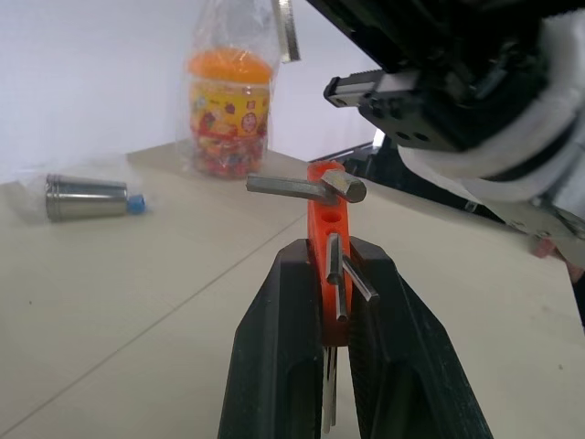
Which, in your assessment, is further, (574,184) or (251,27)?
(251,27)

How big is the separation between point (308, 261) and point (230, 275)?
33.4cm

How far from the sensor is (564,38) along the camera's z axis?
105 mm

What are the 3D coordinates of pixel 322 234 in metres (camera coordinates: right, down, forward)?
(0.006, 0.003, 0.080)

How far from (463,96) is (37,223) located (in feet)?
1.631

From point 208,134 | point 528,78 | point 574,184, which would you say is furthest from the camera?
point 208,134

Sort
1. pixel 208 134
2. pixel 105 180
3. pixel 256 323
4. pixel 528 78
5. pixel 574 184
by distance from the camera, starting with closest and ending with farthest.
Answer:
pixel 256 323 < pixel 528 78 < pixel 574 184 < pixel 105 180 < pixel 208 134

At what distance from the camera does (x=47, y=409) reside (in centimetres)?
24.5

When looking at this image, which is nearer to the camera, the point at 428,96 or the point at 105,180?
the point at 428,96

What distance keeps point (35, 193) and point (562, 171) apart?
538mm

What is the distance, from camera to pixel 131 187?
1.723 feet

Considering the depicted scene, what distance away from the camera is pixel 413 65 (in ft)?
0.363

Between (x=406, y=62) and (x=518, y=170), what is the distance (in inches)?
2.37

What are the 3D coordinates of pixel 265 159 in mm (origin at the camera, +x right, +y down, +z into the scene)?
(-56, -125, 734)

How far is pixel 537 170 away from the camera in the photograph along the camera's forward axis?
0.132 m

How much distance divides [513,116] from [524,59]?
0.70 inches

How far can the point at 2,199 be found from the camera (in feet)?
1.573

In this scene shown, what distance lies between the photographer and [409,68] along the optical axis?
115 mm

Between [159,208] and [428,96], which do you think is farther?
[159,208]

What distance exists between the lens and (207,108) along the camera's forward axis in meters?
0.596

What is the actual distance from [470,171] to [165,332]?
28.4 centimetres

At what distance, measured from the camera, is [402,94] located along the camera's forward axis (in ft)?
0.370

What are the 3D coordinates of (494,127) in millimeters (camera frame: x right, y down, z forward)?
(66, -31, 117)
